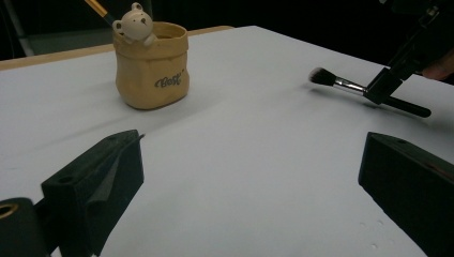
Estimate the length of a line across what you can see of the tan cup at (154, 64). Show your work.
Real span ≈ 7.4 cm
Edges: (117, 66), (187, 64)
Span in the image = √((187 − 117)² + (66 − 64)²) = 70 px
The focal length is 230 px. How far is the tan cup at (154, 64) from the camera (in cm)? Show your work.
Depth = focal length × real span / span in the image = 230 × 7.4 / 70 = 24.3 cm
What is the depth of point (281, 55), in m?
0.46
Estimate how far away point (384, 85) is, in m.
0.28
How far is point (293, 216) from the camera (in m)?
0.17
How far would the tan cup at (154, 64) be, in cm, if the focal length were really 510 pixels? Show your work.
Depth = focal length × real span / span in the image = 510 × 7.4 / 70 = 53.9 cm
